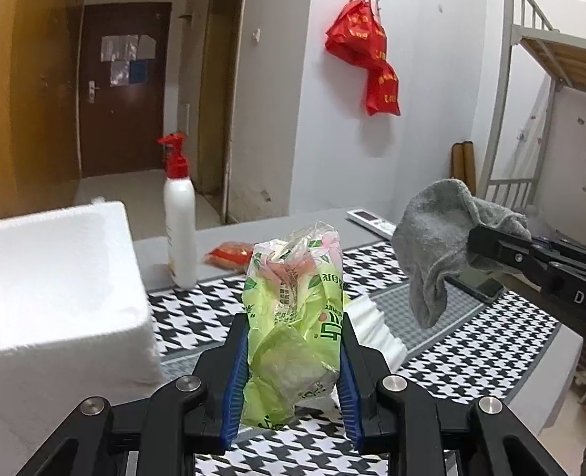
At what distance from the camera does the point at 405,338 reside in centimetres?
37.0

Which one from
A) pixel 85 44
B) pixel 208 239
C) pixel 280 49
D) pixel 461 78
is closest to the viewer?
pixel 208 239

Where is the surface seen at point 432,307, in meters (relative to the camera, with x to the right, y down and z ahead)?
(0.097, 0.048, 0.206)

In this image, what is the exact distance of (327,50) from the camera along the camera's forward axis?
131.0cm

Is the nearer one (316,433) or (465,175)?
(316,433)

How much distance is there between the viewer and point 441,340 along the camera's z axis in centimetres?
36.7

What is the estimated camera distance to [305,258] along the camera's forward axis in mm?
127

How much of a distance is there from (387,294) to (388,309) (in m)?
0.037

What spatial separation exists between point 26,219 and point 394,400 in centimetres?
29.4

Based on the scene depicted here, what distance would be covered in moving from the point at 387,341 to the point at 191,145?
3.102 metres

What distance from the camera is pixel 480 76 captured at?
77.88 inches

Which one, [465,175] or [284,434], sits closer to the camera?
[284,434]

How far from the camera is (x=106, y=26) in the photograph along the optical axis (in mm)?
2568

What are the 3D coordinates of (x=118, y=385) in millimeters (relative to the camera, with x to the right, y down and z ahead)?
(-89, 76, 136)

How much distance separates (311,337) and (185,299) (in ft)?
1.105

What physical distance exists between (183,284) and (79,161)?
11.989 ft

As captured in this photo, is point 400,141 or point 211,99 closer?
point 400,141

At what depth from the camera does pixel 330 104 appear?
1.462 m

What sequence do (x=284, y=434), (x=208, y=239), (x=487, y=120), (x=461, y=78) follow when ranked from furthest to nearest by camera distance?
(x=487, y=120) → (x=461, y=78) → (x=208, y=239) → (x=284, y=434)

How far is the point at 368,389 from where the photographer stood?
0.259 feet

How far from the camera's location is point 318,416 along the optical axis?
265 mm

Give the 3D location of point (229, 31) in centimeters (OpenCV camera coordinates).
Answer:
(-54.0, -176.6, 232.7)

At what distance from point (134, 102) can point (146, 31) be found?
0.868 metres
